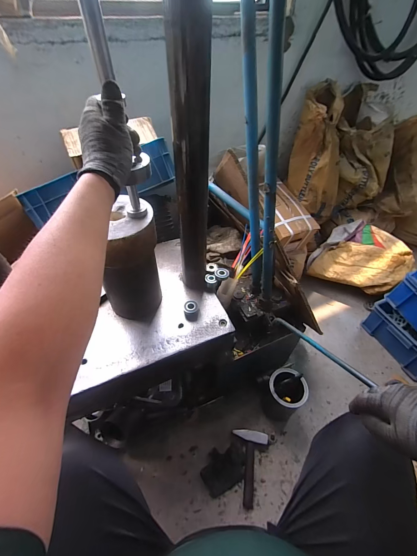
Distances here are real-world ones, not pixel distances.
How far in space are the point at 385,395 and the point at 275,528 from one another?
346mm

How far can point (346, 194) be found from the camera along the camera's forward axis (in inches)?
53.41

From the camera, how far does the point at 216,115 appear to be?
1.12 m

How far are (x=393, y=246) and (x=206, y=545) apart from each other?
1382 millimetres

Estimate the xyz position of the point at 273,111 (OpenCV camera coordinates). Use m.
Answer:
(0.115, -0.296, 0.455)

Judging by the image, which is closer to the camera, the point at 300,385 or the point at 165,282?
the point at 165,282

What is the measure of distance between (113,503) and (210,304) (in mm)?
432

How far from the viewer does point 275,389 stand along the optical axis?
803 millimetres

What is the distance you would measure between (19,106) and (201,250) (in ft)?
2.46

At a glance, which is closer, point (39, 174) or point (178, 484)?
point (178, 484)

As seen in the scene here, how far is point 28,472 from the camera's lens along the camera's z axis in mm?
177

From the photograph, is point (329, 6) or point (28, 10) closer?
point (28, 10)

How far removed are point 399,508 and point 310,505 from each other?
0.14m

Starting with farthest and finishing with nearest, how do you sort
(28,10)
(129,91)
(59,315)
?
(129,91) > (28,10) > (59,315)

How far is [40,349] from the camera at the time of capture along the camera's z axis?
209 mm

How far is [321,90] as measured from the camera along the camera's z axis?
1.08 meters

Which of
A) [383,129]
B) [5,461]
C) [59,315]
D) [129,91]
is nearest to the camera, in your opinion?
[5,461]

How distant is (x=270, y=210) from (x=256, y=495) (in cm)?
82.8

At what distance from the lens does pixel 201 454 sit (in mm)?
825

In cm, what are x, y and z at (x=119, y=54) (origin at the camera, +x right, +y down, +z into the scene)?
(-27.5, -69.0, 79.1)

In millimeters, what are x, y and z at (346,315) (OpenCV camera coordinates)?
(658, 181, 1224)

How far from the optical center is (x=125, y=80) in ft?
2.75

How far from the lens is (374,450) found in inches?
16.72
